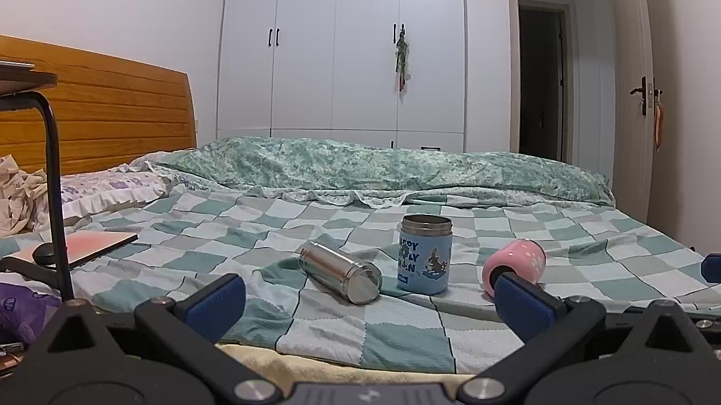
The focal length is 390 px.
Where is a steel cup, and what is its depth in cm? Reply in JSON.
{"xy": [340, 271], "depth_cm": 54.0}
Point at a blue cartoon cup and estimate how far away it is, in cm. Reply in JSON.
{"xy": [424, 253], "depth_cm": 55.0}
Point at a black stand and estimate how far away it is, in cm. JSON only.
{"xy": [55, 197], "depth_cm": 31.5}
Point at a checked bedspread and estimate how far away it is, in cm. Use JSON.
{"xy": [321, 332], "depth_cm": 42.2}
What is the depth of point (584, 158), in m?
3.254
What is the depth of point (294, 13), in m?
2.411
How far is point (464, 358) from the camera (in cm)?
37.0
